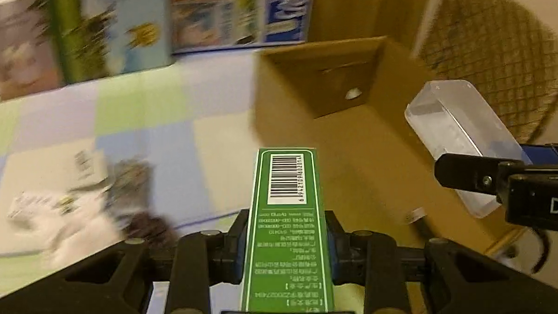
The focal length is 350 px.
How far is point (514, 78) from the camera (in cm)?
68.1
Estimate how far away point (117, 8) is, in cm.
47.7
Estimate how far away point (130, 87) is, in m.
0.534
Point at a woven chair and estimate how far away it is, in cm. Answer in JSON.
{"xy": [497, 57], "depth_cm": 71.8}
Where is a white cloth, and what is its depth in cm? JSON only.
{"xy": [79, 234], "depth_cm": 28.0}
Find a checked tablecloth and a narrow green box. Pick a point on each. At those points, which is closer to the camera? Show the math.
Checked tablecloth: pixel (42, 141), depth ≈ 41.3 cm
Narrow green box: pixel (286, 225), depth ≈ 12.4 cm
Depths: 12.4 < 41.3
Closer to the camera: narrow green box
